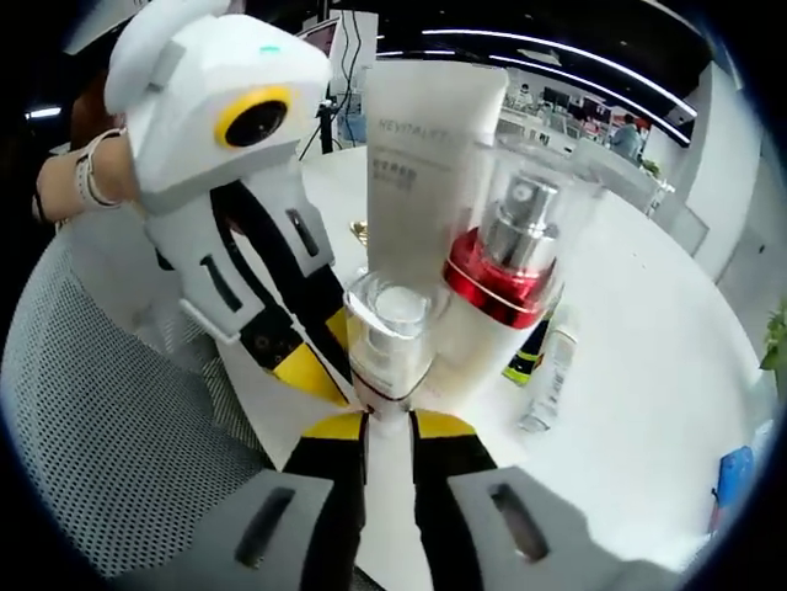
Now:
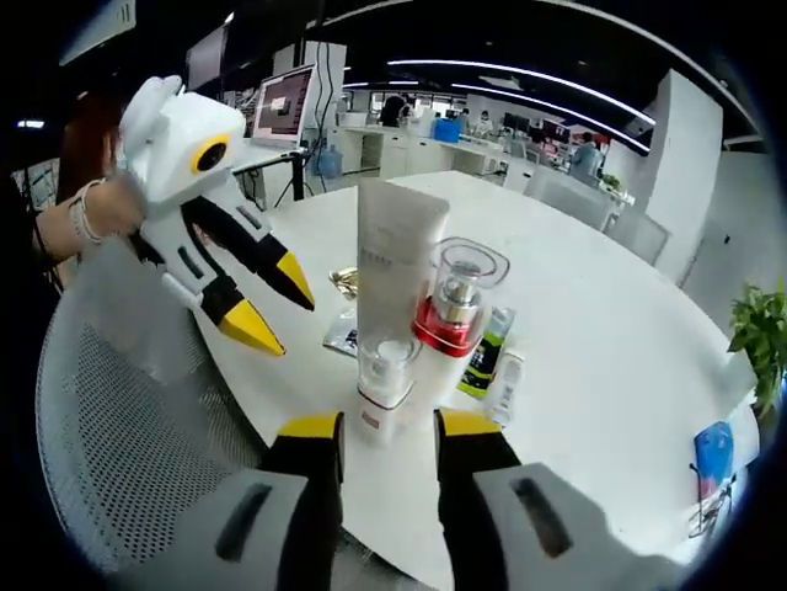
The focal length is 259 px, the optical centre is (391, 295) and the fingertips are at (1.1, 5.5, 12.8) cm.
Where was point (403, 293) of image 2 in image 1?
[432, 221]
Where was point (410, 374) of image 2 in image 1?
[429, 345]
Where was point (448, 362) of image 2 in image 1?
[499, 330]
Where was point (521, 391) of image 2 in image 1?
[570, 382]
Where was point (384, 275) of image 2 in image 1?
[403, 194]
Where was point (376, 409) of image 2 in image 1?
[376, 397]
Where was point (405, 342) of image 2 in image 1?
[422, 293]
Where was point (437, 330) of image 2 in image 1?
[485, 277]
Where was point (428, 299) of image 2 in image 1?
[472, 229]
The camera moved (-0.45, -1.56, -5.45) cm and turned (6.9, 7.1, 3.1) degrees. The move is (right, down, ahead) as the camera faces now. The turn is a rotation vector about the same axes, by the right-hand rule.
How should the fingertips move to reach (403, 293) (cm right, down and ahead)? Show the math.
In image 1: (432, 221)
Lens distortion: small
Corrected for the turn = (432, 221) rotated by (-6.9, -7.1, -3.1) degrees = (396, 253)
Shift in y = 253 − 293 = -40 px
Pixels from centre = 253 − 295 = -42 px
Depth = (focal length × move down − pixels from centre × move ahead) / shift = (259 × (-1.56) − (-42) × (-5.45)) / (-40) = (-404.04 − 228.9) / (-40) = -632.94 / (-40) = 15.8 cm
Right of the camera = (x − centre x) × depth / focal length = (403 − 391) × 15.8 / 259 = 0.7 cm
Down from the camera = (y − centre y) × depth / focal length = (293 − 295) × 15.8 / 259 = -0.1 cm
From the fingertips = (right, down, depth) − fingertips = (0.7, -0.1, 15.8) − (1.1, 5.5, 12.8) = (-0.4, -5.6, 3.0) cm
Would the fingertips close on that exact spot? no
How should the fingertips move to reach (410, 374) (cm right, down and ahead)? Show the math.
In image 1: (429, 345)
Lens distortion: small
Corrected for the turn = (429, 345) rotated by (-6.9, -7.1, -3.1) degrees = (401, 376)
Shift in x = 401 − 410 = -9 px, too small to triangulate
Estimated depth ≈ 13.5 cm
Right of the camera ≈ 1.0 cm
Down from the camera ≈ 4.3 cm
From the fingertips = (right, down, depth) − fingertips = (1.0, 4.3, 13.5) − (1.1, 5.5, 12.8) = (-0.1, -1.2, 0.7) cm
Would the fingertips close on that exact spot? maybe
